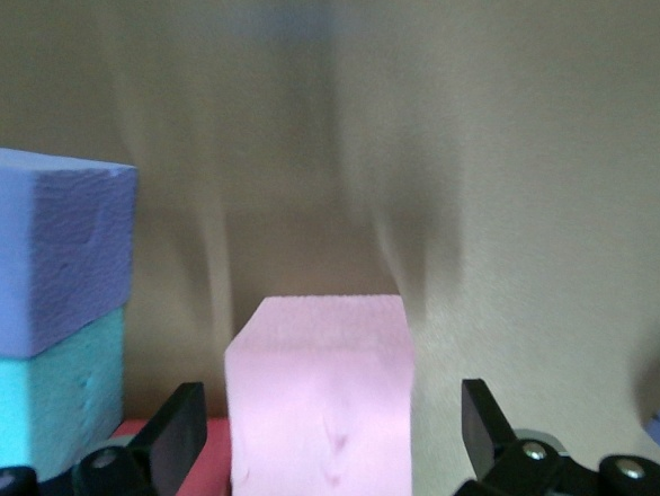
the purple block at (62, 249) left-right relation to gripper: Left
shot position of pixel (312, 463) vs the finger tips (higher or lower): Lower
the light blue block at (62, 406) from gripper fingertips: 9.7 cm
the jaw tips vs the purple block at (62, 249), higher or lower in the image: Lower
